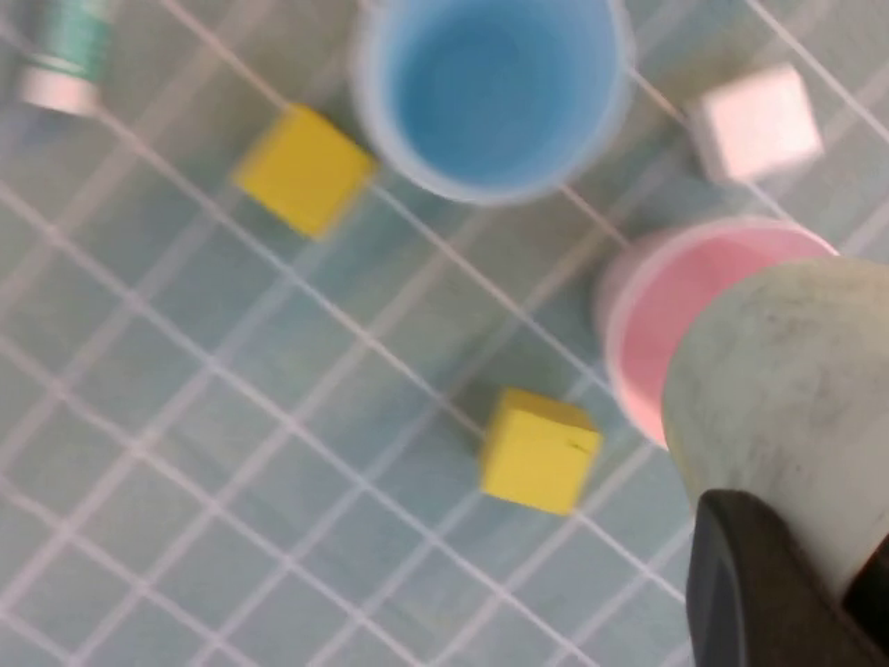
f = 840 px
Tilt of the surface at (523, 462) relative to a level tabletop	1 degree
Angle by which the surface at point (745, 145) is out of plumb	86 degrees
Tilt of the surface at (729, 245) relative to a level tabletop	13 degrees
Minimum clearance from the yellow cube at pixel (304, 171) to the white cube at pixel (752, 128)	11.7 centimeters
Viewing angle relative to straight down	9 degrees
